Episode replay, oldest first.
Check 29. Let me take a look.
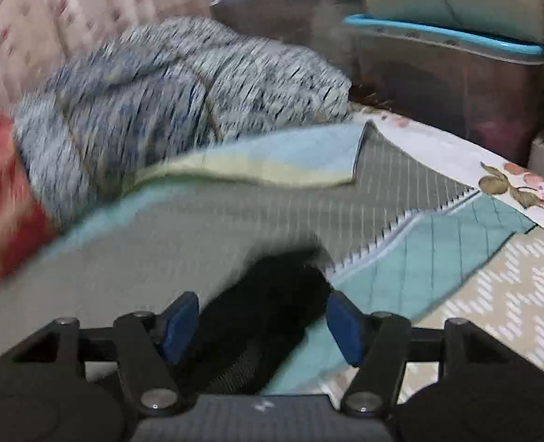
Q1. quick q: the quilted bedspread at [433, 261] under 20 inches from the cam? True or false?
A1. true

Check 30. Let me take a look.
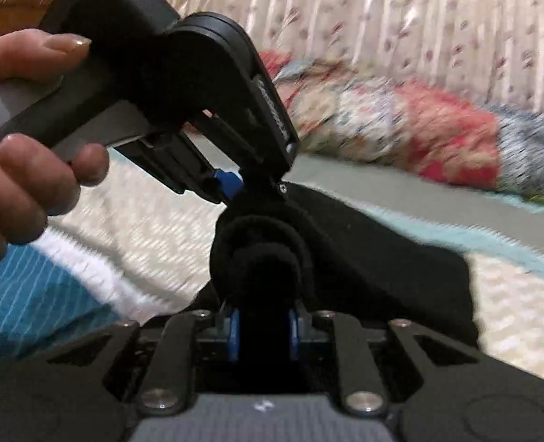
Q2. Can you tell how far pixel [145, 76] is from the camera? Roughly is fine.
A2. about 5 inches

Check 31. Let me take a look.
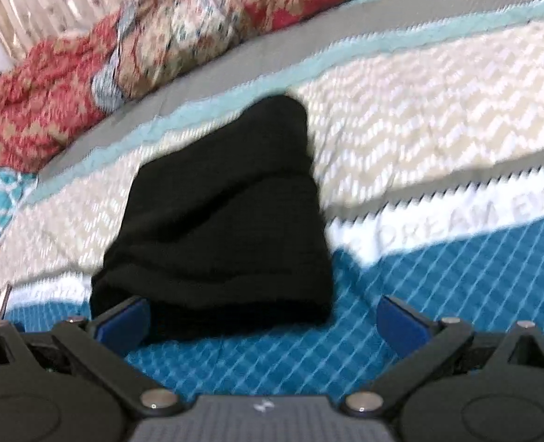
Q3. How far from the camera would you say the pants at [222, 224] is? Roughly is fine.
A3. about 9 inches

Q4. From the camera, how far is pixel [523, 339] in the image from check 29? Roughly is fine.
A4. about 7 inches

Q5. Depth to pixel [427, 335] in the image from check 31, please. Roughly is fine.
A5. about 4 inches

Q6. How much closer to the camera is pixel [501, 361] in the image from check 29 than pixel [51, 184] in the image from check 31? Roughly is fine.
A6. 25 inches

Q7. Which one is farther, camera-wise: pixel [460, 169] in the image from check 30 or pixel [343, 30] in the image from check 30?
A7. pixel [343, 30] in the image from check 30

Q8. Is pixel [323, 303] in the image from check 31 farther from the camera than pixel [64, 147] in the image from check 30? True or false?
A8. true

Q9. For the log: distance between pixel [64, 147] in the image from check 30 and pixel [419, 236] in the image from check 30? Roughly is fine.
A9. about 18 inches

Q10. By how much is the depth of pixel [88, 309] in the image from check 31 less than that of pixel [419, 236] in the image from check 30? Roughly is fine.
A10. 5 inches

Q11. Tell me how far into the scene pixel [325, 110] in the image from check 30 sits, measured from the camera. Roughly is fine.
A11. about 30 inches

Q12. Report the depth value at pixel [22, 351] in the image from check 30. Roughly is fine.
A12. about 8 inches

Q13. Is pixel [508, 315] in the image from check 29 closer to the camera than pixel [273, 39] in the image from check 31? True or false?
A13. true

